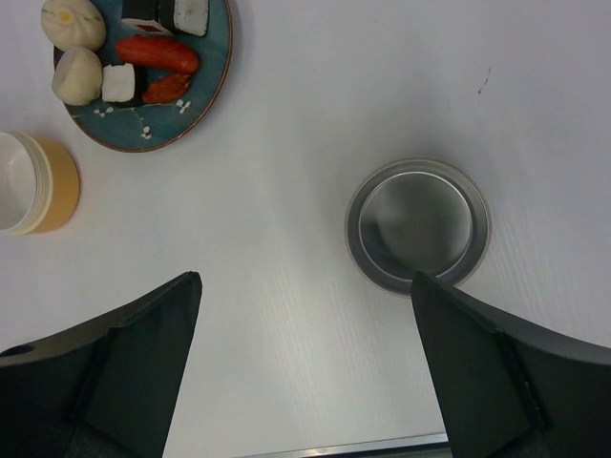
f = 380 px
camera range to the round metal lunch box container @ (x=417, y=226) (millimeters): 339
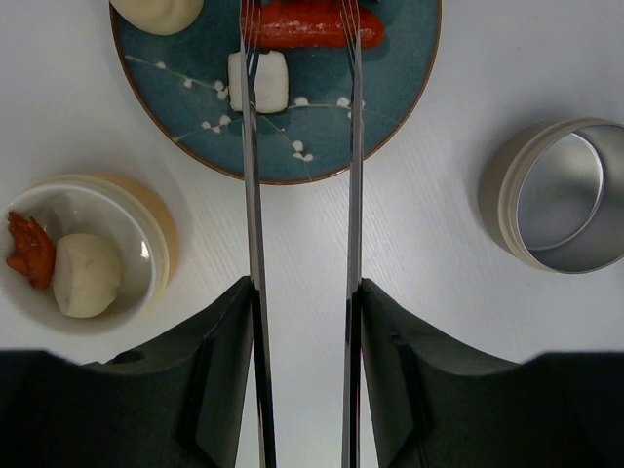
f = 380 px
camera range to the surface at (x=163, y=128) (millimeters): 257
